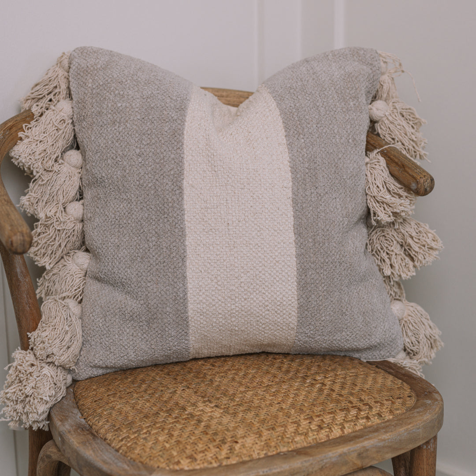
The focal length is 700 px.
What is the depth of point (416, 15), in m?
1.179
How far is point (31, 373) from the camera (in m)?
0.908
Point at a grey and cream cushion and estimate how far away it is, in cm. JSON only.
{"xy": [226, 214], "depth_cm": 92.5}
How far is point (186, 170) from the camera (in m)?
0.928
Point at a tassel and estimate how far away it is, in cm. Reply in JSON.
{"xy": [45, 139], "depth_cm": 97.0}
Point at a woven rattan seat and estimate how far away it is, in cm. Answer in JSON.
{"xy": [236, 406], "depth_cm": 85.8}
